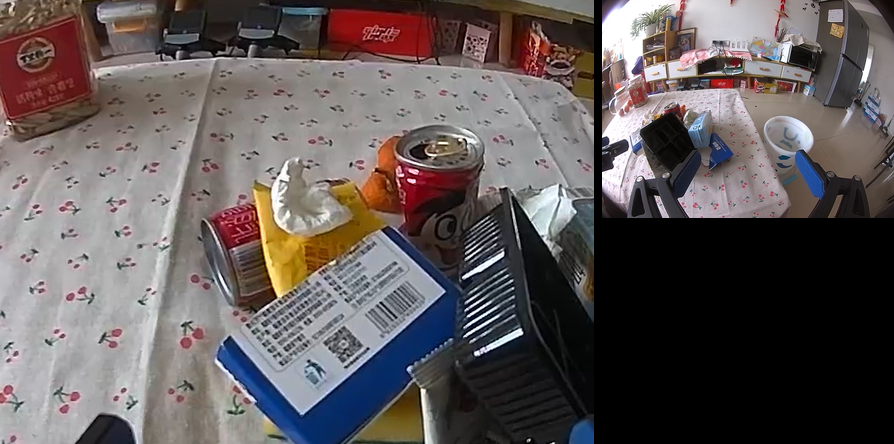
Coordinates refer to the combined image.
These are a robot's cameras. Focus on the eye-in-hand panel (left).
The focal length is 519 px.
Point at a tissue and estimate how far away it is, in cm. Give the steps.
Location: (310, 224)
Opposite edges: (276, 177), (330, 231)
Apparent size = √((330 - 276)² + (231 - 177)²) = 76 px
Real size ≈ 3.4 cm
Distance from the camera = focal length × real size / apparent size = 519 × 3.4 / 76 = 23.2 cm
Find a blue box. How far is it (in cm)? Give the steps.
Location: (343, 328)
Opposite edges: (300, 284), (399, 395)
Apparent size = √((399 - 300)² + (395 - 284)²) = 149 px
Real size ≈ 5.6 cm
Distance from the camera = focal length × real size / apparent size = 519 × 5.6 / 149 = 19.5 cm
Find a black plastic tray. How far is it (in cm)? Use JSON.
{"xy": [528, 347], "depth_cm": 14.9}
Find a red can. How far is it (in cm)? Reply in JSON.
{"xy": [439, 182], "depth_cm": 25.3}
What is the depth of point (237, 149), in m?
0.382
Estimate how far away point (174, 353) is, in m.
0.253
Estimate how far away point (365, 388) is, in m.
0.181
